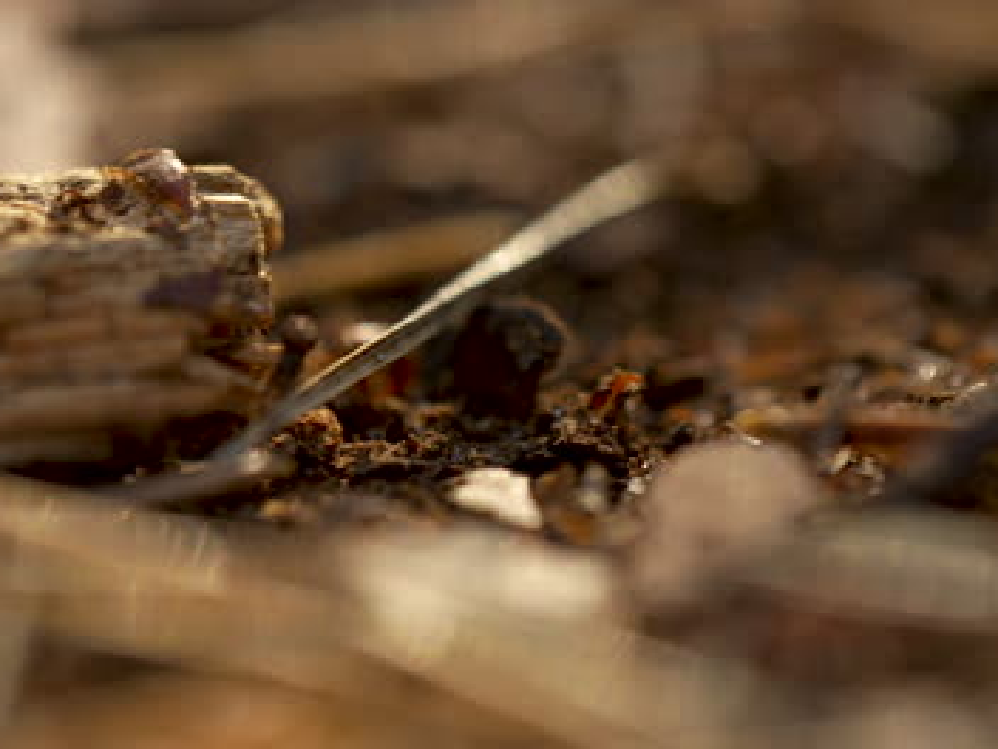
Q1. What's the range from the camera to the thin stick at (463, 296)?
A) 0.055 m
B) 0.027 m
C) 0.116 m
A1. C

Q2. I'd like the distance from the camera to the small pebble at (497, 497).
A) 0.273 m
B) 0.163 m
C) 0.058 m
D) 0.098 m
A2. D

Q3. How long would a straight line from the thin stick at (463, 296) to the small pebble at (497, 497) be? [m]
A3. 0.020 m.

